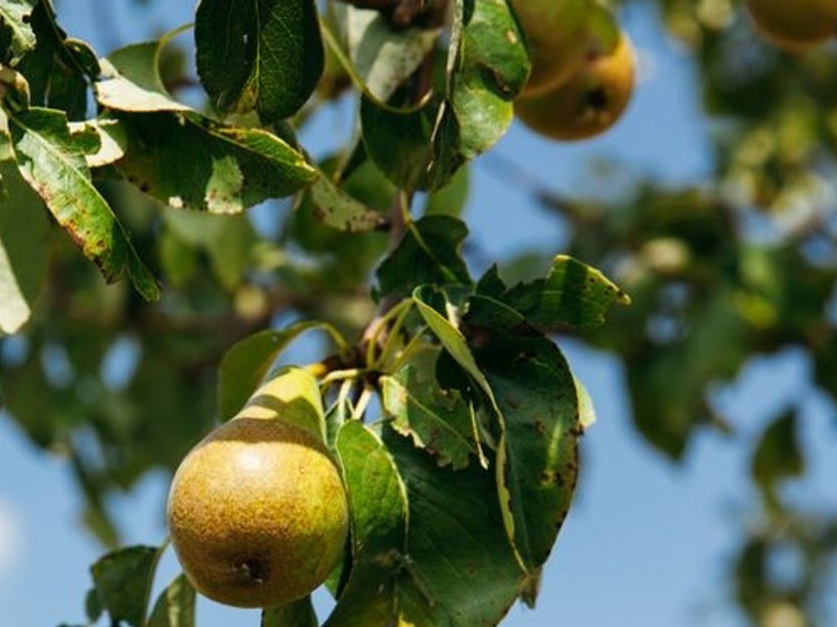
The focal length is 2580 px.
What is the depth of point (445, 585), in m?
0.766
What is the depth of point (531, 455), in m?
0.758
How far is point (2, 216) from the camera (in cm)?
89.1
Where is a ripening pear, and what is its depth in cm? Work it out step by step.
Pixel: (262, 500)
Endpoints: (234, 604), (296, 370)
Size in pixels = √((296 - 234)² + (604 - 370)²) = 242 px
Actual size ≈ 7.1 cm
Distance from the camera = focal length · actual size / size in pixels = 2580 · 7.1 / 242 = 75.7 cm
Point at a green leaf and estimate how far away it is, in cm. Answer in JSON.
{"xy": [369, 582], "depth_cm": 77.6}
